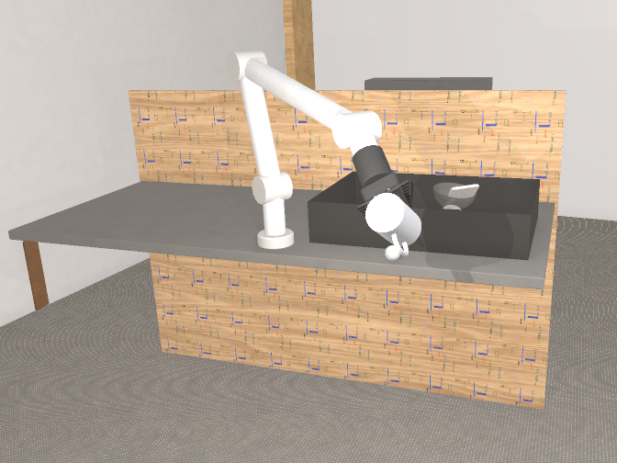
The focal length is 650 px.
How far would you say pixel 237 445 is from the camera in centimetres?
226.5

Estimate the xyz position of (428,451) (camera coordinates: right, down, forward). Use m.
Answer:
(0.402, 0.738, 2.162)

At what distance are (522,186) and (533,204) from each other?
0.903ft

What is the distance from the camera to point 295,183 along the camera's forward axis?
2.463 metres

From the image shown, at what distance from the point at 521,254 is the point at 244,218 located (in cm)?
90.3

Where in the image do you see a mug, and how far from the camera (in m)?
(394, 220), 1.306 m

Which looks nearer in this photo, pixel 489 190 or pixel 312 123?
pixel 489 190

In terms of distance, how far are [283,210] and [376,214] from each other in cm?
52.2

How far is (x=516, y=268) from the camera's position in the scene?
5.165 ft

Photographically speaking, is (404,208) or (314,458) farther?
(314,458)

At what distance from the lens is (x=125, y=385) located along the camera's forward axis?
2699 mm

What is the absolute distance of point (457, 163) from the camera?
2206mm

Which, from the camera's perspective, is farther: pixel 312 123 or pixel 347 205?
pixel 312 123

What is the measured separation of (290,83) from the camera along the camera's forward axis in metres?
1.617

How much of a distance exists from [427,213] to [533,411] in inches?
42.97

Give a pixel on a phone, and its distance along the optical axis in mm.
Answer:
(464, 191), 1805 mm

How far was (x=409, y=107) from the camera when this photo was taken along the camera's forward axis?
2212 mm

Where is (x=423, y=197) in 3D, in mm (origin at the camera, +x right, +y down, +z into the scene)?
(373, -109, 2087)

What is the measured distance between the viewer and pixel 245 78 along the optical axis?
1.754 meters
